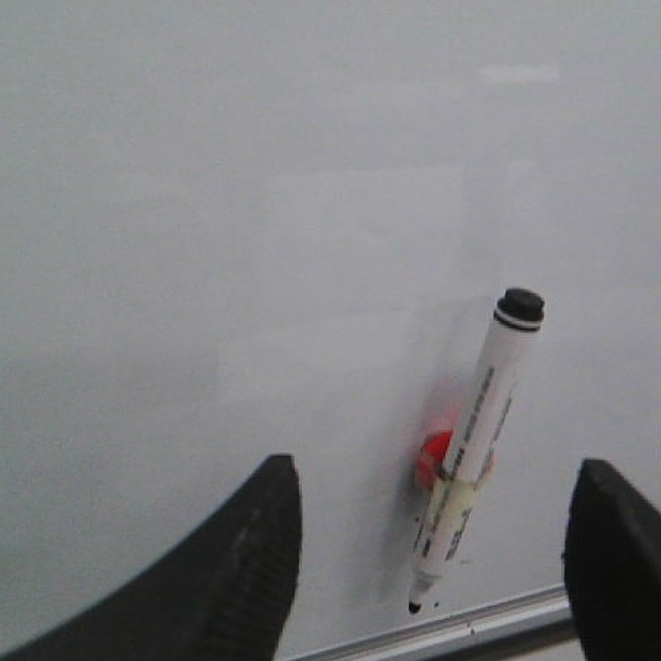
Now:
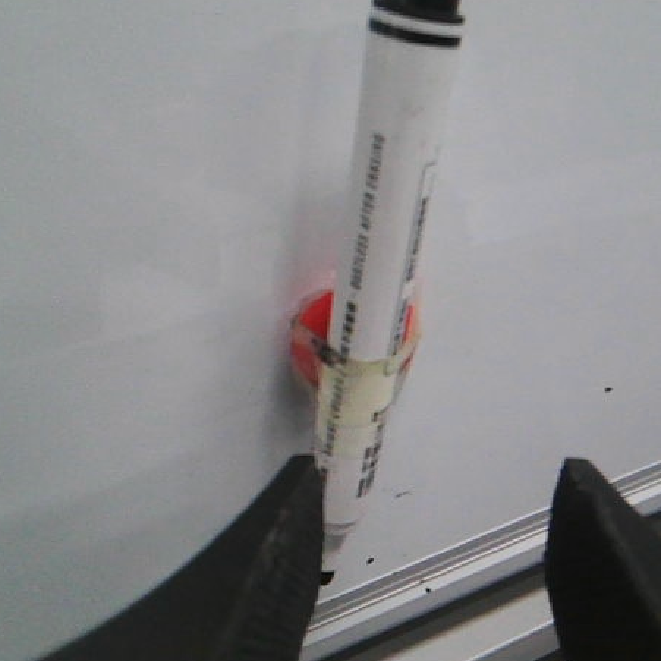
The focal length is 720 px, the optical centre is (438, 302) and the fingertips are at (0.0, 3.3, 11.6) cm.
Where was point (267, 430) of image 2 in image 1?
[391, 509]
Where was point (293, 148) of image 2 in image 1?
[439, 356]
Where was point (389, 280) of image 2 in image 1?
[485, 439]
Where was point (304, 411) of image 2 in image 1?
[417, 501]
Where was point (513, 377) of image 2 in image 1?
[551, 494]
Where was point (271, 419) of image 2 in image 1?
[395, 503]
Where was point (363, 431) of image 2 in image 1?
[456, 520]
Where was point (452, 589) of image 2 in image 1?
[492, 632]
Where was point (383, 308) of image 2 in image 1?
[479, 454]
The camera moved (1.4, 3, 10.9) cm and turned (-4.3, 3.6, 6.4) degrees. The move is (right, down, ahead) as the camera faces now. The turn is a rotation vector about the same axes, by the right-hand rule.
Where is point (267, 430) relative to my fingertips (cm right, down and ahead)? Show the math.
Match in image 1: (391, 509)
Lens distortion: small
Corrected for the turn = (391, 509) rotated by (4.3, -3.6, -6.4) degrees = (367, 459)
Disparity in x = 367 - 267 = 100 px
Pixels from centre = 367 - 438 = -71 px
Depth = (focal length * move right - pixels from centre * move ahead) / disparity = (720 * 1.4 - (-71) * 10.9) / 100 = (1008 - (-773.9)) / 100 = 1781.9 / 100 = 17.8 cm
Right of the camera = (x - centre x) * depth / focal length = (267 - 438) * 17.8 / 720 = -4.2 cm
Down from the camera = (y - centre y) * depth / focal length = (430 - 302) * 17.8 / 720 = 3.2 cm
From the fingertips = (right, down, depth) - fingertips = (-4.2, 3.2, 17.8) - (0.0, 3.3, 11.6) = (-4.2, -0.1, 6.2) cm
Between the fingers? no
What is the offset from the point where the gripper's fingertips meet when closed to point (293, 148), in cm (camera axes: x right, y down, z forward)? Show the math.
Match in image 1: (439, 356)
Lens distortion: small
Corrected for the turn = (439, 356) rotated by (4.3, -3.6, -6.4) degrees = (397, 304)
Disparity in y = 304 - 148 = 156 px
Pixels from centre = 304 - 302 = 2 px
Depth = (focal length * move down - pixels from centre * move ahead) / disparity = (720 * 3 - 2 * 10.9) / 156 = (2160 - 21.8) / 156 = 2138.2 / 156 = 13.7 cm
Right of the camera = (x - centre x) * depth / focal length = (293 - 438) * 13.7 / 720 = -2.8 cm
Down from the camera = (y - centre y) * depth / focal length = (148 - 302) * 13.7 / 720 = -2.9 cm
From the fingertips = (right, down, depth) - fingertips = (-2.8, -2.9, 13.7) - (0.0, 3.3, 11.6) = (-2.8, -6.2, 2.1) cm
Between the fingers? no
